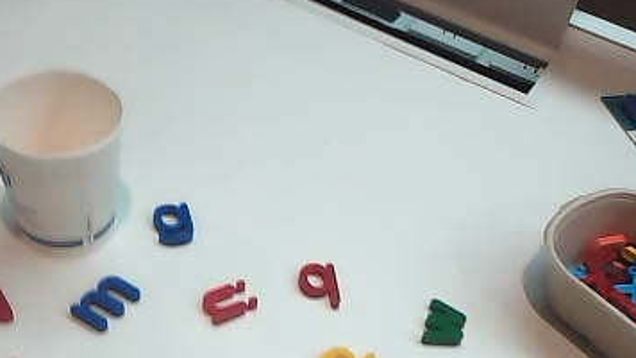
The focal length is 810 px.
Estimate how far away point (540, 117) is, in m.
0.651
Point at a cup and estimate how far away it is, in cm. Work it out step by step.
Pixel: (49, 124)
Endpoints: (50, 72), (50, 246)
Apparent size = 246 - 72 = 174 px
Actual size ~ 9.6 cm
Distance = focal length * actual size / apparent size = 810 * 9.6 / 174 = 44.7 cm
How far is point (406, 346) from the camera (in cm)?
46.5
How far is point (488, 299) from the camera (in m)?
0.501
